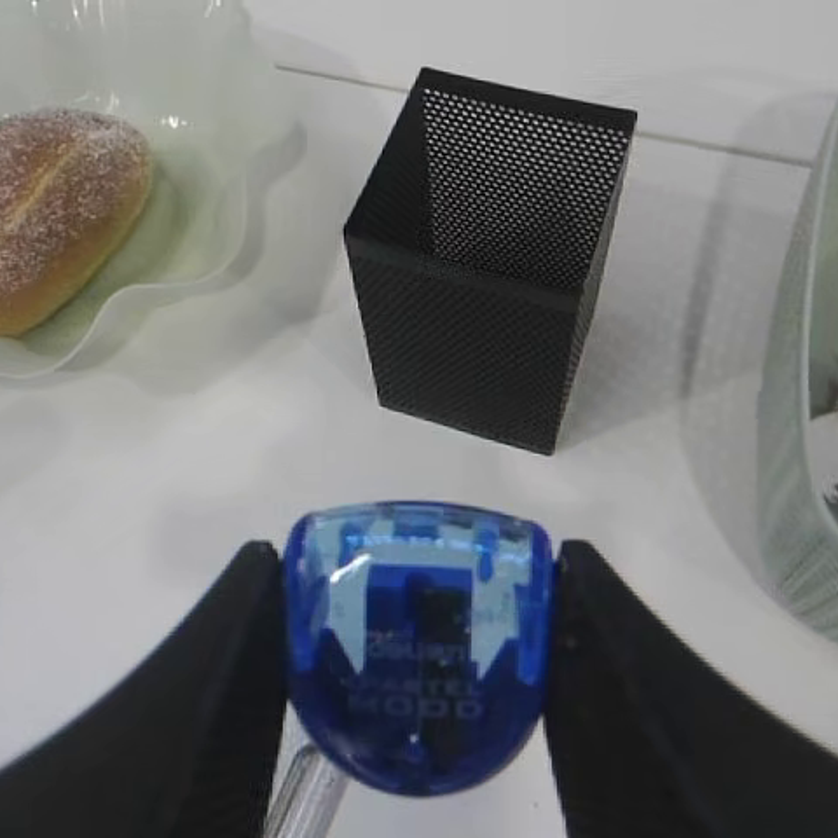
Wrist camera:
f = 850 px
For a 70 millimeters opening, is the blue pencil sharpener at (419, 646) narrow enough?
Yes.
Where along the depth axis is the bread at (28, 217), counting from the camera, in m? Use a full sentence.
In this image, the depth of the bread at (28, 217) is roughly 0.32 meters.
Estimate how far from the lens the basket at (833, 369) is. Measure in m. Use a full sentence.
Measured from the camera, the basket at (833, 369) is 0.33 meters away.
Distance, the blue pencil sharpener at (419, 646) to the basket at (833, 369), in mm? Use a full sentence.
The Euclidean distance from the blue pencil sharpener at (419, 646) to the basket at (833, 369) measures 278 millimeters.
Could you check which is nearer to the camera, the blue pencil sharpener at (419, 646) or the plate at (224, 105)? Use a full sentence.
For the blue pencil sharpener at (419, 646) versus the plate at (224, 105), closer to the camera is the blue pencil sharpener.
